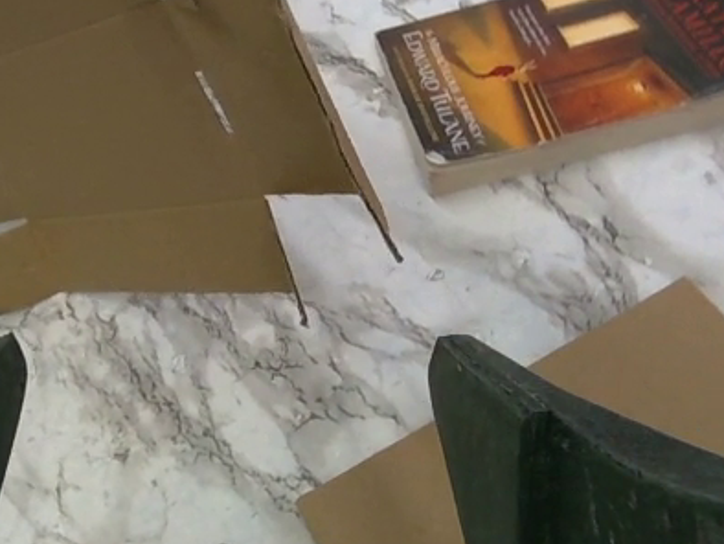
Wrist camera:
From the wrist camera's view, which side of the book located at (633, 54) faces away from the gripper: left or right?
right
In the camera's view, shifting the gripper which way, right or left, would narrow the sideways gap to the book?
right
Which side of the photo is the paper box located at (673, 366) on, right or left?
right
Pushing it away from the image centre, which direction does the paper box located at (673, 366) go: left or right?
right
